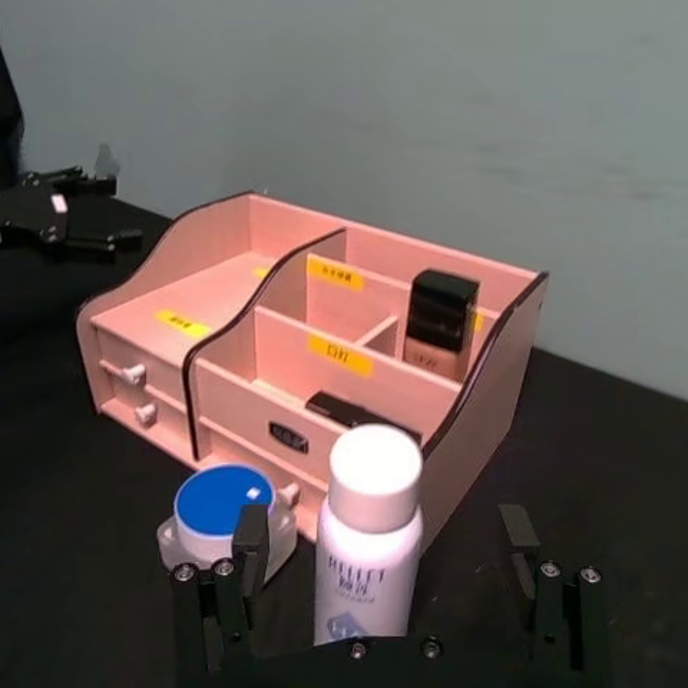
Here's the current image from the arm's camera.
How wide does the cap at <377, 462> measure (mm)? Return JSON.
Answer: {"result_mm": 33}
